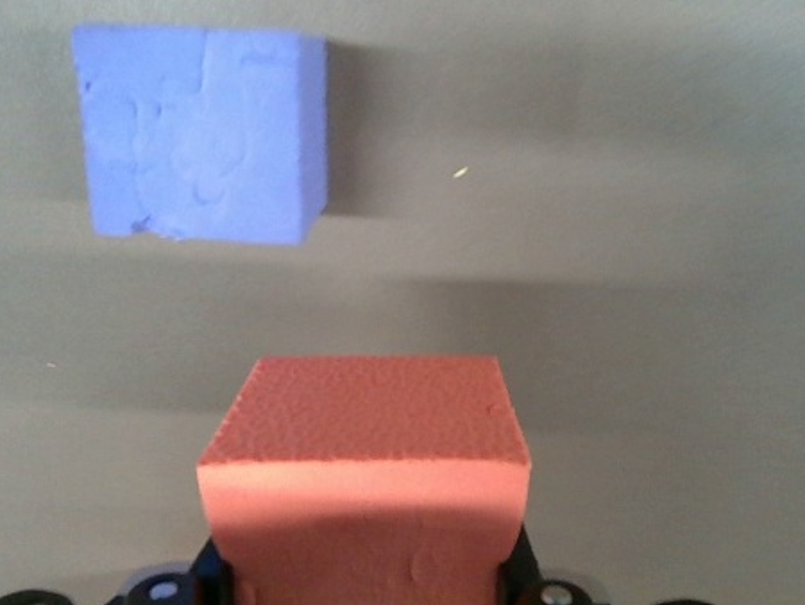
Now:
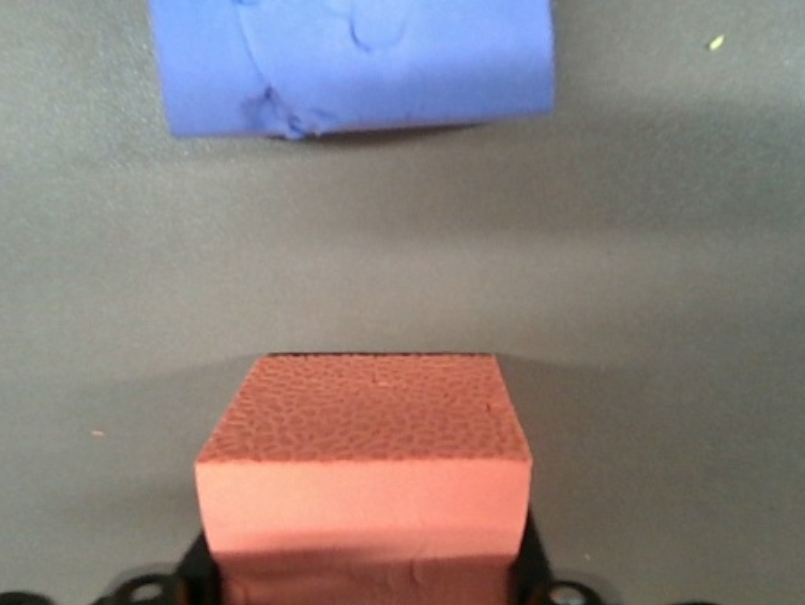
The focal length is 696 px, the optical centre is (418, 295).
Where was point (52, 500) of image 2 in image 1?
[18, 403]
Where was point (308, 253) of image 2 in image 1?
[197, 267]
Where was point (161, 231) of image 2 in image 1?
[101, 242]
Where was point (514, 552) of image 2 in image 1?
moved
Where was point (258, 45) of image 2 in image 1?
[144, 193]
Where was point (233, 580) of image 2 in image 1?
moved
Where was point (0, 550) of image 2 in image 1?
out of view
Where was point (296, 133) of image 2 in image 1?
[166, 234]
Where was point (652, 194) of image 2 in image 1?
[423, 256]
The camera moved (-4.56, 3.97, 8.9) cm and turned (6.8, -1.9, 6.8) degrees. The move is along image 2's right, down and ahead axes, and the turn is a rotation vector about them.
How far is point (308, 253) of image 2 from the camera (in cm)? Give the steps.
Same point in image 1: (197, 267)
Lens distortion: small
Corrected for the turn = (197, 267) rotated by (-6.8, 1.9, -6.8) degrees = (224, 374)
Shift in y = 374 − 253 = 121 px
Pixels from centre = 374 − 295 = 79 px
Depth = (focal length × move down − pixels from centre × move ahead) ÷ shift = (696 × 3.97 − 79 × 8.9) ÷ 121 = (2763.12 − 703.1) ÷ 121 = 2060.02 ÷ 121 = 17.0 cm
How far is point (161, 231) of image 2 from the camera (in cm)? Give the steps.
Same point in image 1: (101, 242)
Lens distortion: small
Corrected for the turn = (101, 242) rotated by (-6.8, 1.9, -6.8) degrees = (129, 361)
Shift in y = 361 − 231 = 130 px
Pixels from centre = 361 − 295 = 66 px
Depth = (focal length × move down − pixels from centre × move ahead) ÷ shift = (696 × 3.97 − 66 × 8.9) ÷ 130 = (2763.12 − 587.4) ÷ 130 = 2175.72 ÷ 130 = 16.7 cm
